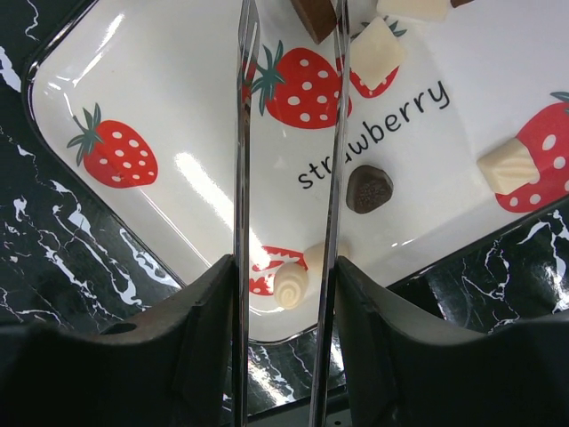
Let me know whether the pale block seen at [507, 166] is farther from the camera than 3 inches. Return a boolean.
True
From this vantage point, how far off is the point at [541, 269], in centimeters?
I'd estimate 26.1 centimeters.
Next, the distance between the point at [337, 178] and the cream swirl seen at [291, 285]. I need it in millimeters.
My estimate is 91 millimeters.
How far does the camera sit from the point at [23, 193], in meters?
Roughly 0.267 meters from the viewpoint.
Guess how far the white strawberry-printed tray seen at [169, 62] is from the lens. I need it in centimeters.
Depth: 21.5 centimeters.
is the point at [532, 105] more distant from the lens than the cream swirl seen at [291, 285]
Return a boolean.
False
